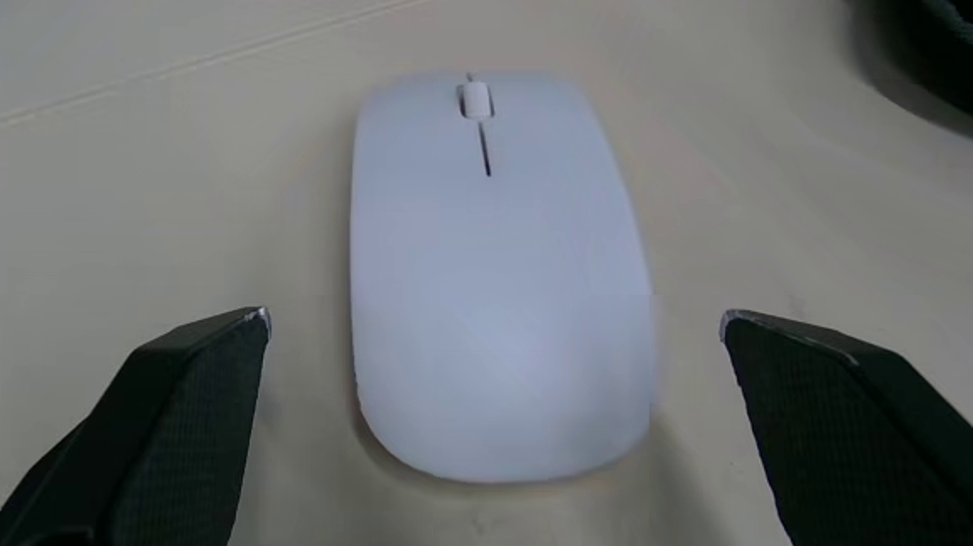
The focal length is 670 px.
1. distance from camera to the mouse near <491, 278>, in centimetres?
12.0 centimetres
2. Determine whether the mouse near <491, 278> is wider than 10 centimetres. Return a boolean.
false
